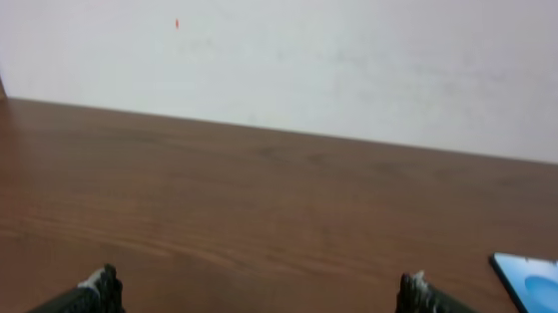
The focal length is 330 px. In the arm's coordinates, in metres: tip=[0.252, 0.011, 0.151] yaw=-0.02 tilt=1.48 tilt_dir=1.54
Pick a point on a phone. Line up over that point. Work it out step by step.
Phone: at (538, 298)
Spot straight below the gripper: below the image
Error right in the image ≈ 0.280 m
Error up in the image ≈ 0.140 m
Image right, in the arm's axes = (cos(yaw), sin(yaw)) = (cos(-0.02), sin(-0.02)) = (1.000, -0.020)
Image up, in the arm's axes = (-sin(yaw), cos(yaw)) = (0.020, 1.000)
Move = error right * image right + error up * image up = 0.280 * (1.000, -0.020) + 0.140 * (0.020, 1.000) = (0.283, 0.134) m
New position = tip + move = (0.252, 0.011) + (0.283, 0.134) = (0.535, 0.145) m
Distance to move = sqrt(0.283^2 + 0.134^2) = 0.313 m
Lined up to begin with (within 0.02 m)? 0.313 >= 0.02, so no
